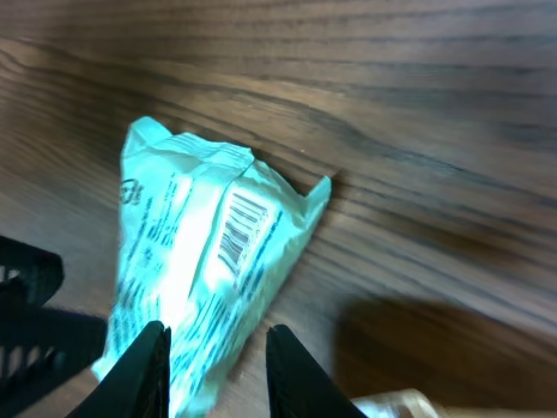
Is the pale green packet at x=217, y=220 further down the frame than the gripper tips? No
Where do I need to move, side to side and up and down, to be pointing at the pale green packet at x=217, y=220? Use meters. Left by 0.004 m and up by 0.015 m
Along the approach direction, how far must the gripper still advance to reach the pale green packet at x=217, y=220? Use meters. Approx. 0.036 m
